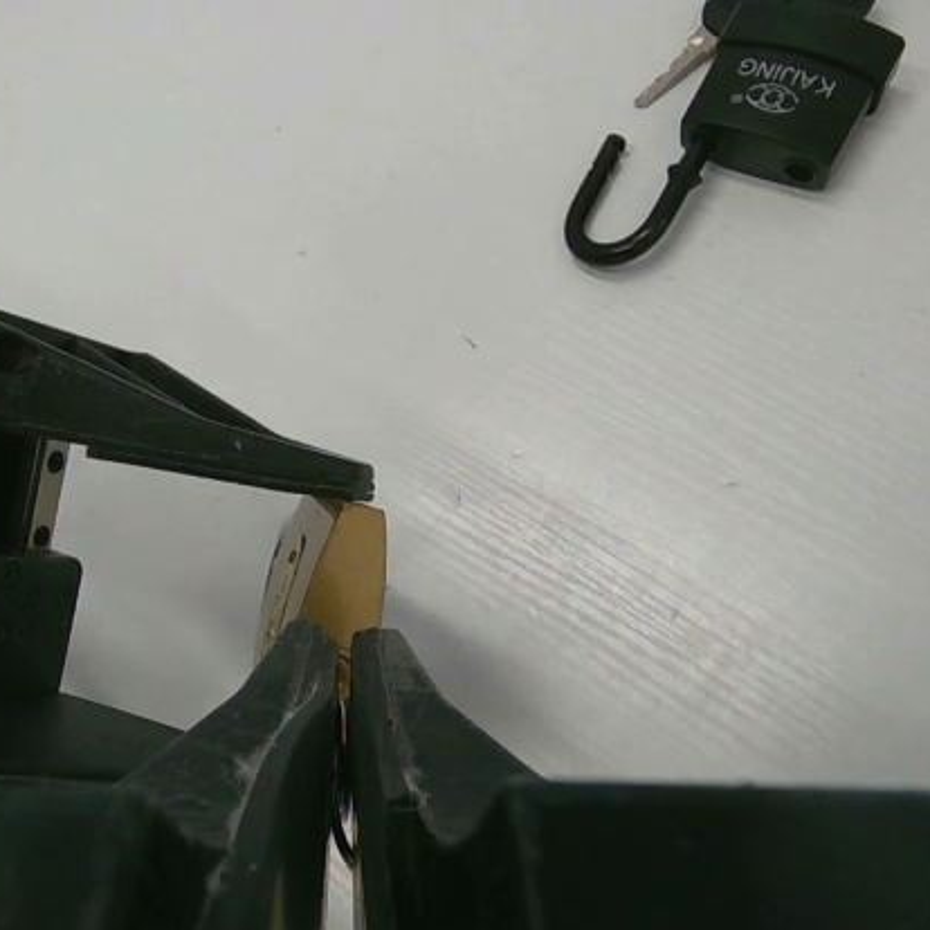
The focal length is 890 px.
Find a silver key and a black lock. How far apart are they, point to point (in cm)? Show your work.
Silver key: at (701, 46), depth ≈ 32.8 cm
Black lock: at (800, 73), depth ≈ 28.8 cm
Offset across the image ≈ 3.6 cm
Depth offset = 32.8 - 28.8 = 4.0 cm
Total distance = sqrt(offset across the image^2 + depth offset^2) = sqrt(3.6^2 + 4.0^2) = 5.4 cm
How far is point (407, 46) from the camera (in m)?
0.386
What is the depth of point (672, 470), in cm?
29.4
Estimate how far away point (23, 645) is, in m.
0.220
